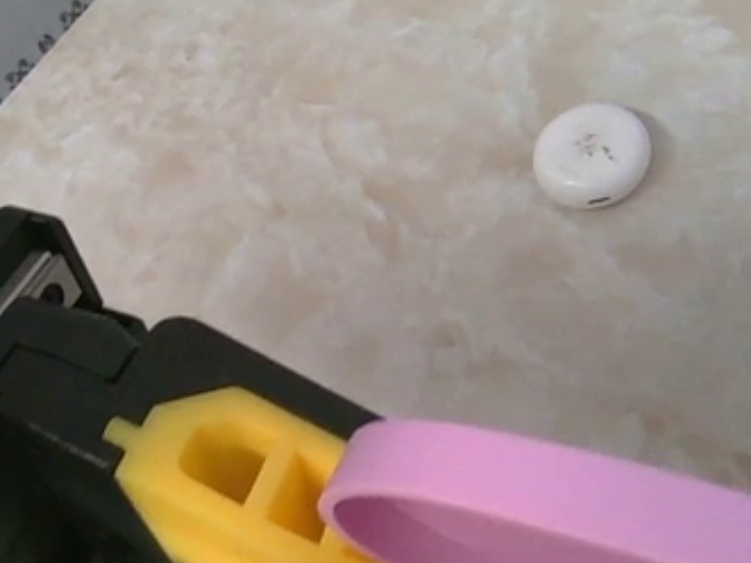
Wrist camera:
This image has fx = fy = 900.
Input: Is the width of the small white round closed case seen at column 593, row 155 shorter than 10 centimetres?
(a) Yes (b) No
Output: (a)
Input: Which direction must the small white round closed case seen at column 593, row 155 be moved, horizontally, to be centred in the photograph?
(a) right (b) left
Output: (b)
